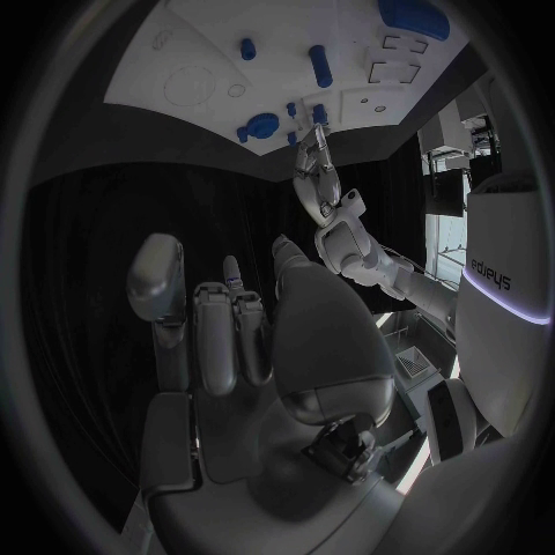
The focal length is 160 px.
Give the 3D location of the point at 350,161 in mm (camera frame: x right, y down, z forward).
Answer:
(366, -443, 610)

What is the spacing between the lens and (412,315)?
222.9 cm

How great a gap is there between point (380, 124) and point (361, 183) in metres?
1.165

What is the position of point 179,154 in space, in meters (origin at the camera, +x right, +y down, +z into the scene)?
(-0.203, -0.212, 0.257)

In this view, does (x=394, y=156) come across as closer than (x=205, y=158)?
No

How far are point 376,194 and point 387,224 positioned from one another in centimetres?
25.7

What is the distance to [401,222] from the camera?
1148 mm

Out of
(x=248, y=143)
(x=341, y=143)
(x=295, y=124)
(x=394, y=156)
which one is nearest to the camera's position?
(x=295, y=124)

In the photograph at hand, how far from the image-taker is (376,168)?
3.691 feet

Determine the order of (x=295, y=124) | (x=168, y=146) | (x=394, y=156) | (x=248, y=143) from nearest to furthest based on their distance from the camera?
1. (x=168, y=146)
2. (x=295, y=124)
3. (x=248, y=143)
4. (x=394, y=156)

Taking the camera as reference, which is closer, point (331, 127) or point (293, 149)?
point (331, 127)

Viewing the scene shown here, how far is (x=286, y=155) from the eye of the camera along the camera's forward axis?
0.465 metres

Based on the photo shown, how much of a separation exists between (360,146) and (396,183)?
3.708 feet

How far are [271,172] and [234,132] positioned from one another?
0.422 m

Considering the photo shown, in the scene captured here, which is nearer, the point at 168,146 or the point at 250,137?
the point at 168,146

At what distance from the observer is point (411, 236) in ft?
3.661

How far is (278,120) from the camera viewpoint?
0.773 feet

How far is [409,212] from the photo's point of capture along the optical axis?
3.550 feet

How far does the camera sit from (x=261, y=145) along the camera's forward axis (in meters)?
0.339

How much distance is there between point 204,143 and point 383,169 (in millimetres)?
1553

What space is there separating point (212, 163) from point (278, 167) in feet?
0.985

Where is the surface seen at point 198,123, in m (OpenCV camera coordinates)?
(-0.123, -0.200, 0.185)

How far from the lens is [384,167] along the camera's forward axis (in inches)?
43.04
